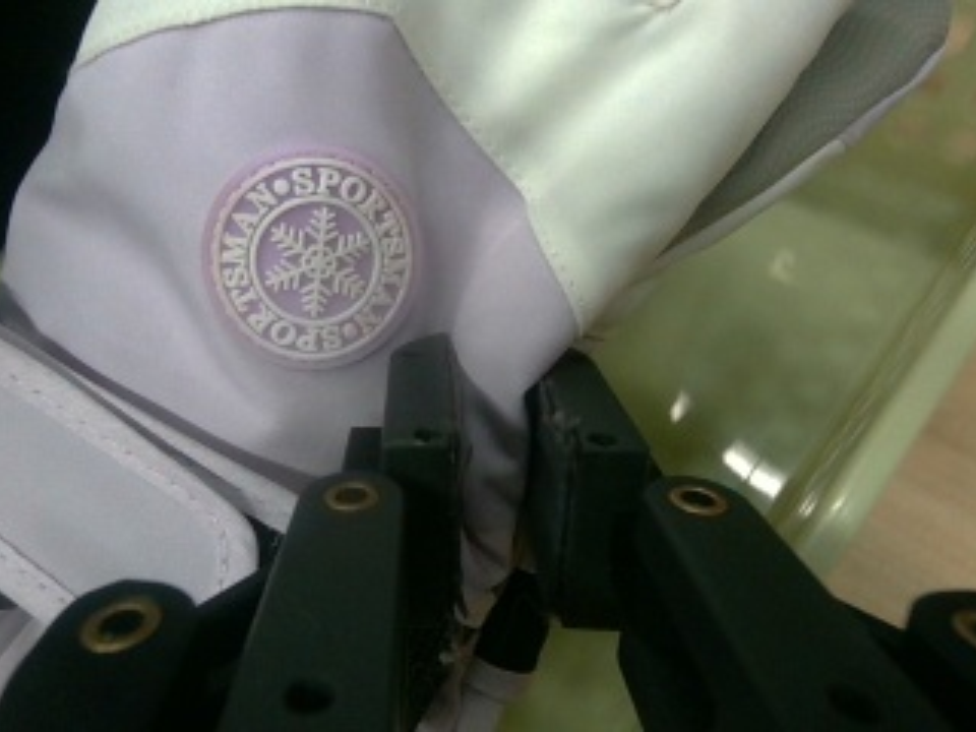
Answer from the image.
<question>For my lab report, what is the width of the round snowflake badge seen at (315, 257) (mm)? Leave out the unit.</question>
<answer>28</answer>
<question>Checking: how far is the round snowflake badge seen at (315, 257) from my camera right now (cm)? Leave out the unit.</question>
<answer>9.2</answer>
